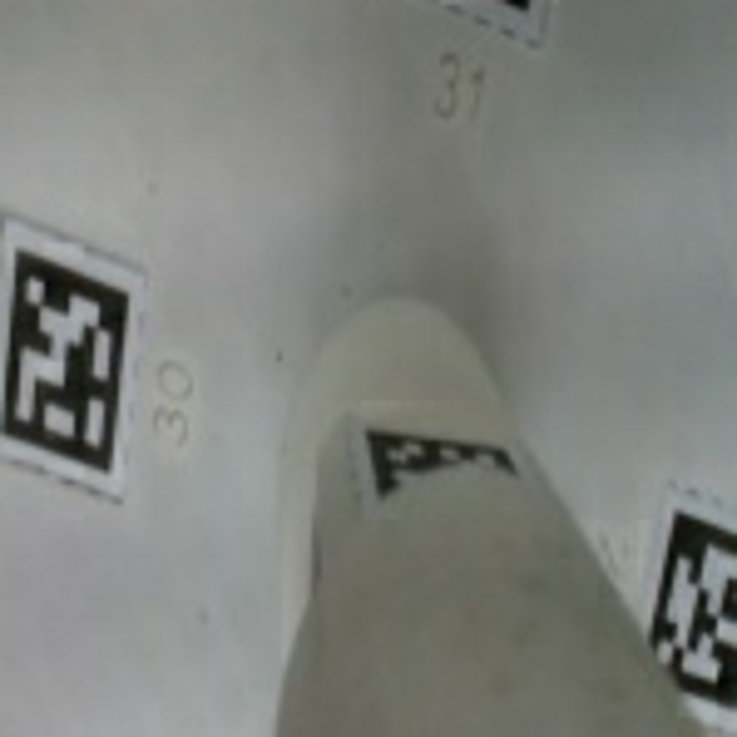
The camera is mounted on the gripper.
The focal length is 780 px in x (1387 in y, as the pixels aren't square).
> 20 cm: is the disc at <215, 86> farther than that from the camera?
no
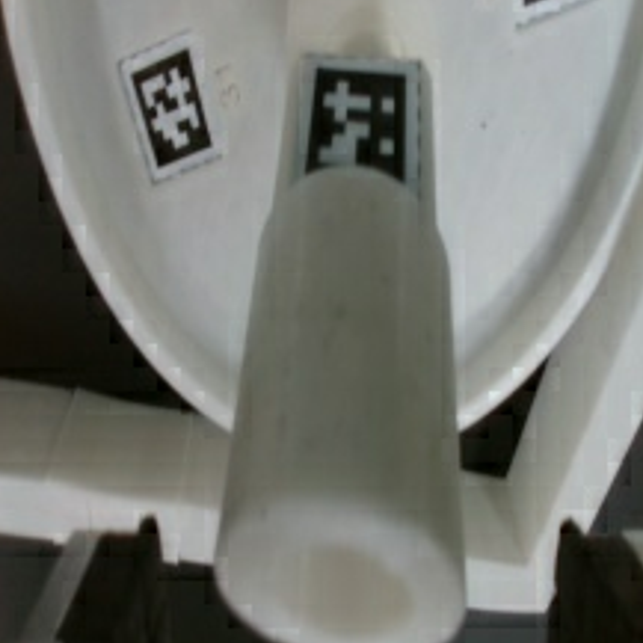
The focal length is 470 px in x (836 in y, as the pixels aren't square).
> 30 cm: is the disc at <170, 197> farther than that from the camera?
no
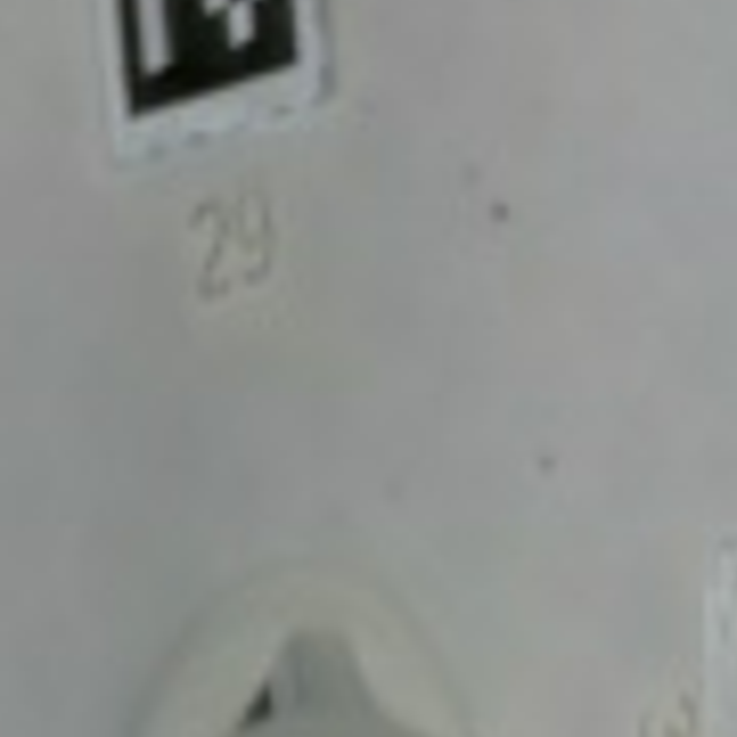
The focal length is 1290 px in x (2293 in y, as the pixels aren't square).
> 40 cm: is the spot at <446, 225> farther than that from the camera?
no
